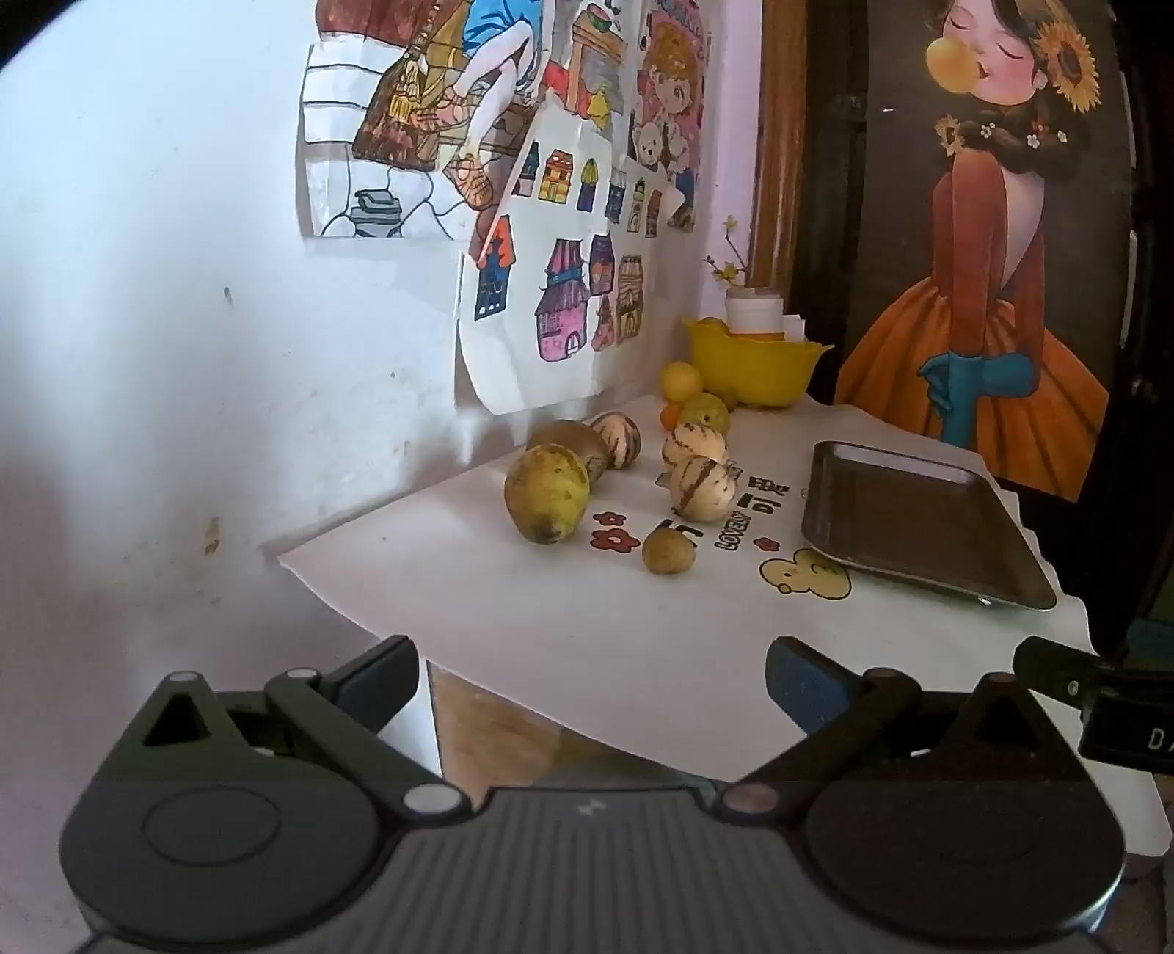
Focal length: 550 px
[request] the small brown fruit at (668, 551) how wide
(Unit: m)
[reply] around 0.030 metres
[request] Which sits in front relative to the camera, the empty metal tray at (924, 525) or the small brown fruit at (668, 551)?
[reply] the small brown fruit
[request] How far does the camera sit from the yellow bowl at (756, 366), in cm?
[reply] around 66.0 centimetres
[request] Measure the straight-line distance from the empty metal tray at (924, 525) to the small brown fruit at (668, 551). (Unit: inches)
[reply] around 10.6 inches
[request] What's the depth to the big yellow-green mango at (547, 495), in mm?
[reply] around 307 millimetres
